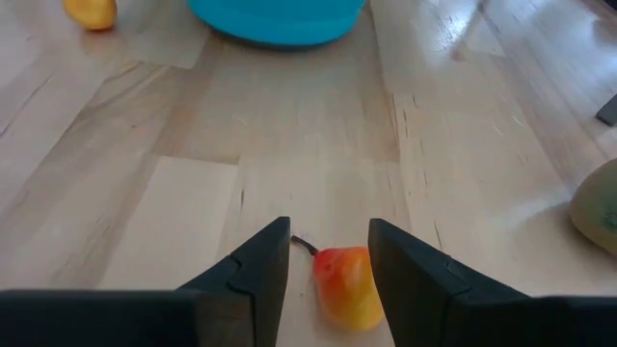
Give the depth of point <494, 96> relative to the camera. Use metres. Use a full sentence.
Measured from the camera, point <494, 96> is 0.253 metres away.
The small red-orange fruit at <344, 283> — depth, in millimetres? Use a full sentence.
From the lens, the small red-orange fruit at <344, 283> is about 112 millimetres away.
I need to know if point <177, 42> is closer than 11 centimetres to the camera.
No.
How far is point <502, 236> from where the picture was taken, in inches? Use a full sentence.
Measured from the camera, point <502, 236> is 6.6 inches away.
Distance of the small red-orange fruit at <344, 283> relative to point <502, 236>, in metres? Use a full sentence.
A string stretched from point <502, 236> to the small red-orange fruit at <344, 283> would measure 0.107 metres.
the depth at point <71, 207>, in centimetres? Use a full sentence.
Looking through the camera, point <71, 207> is about 13.9 centimetres away.
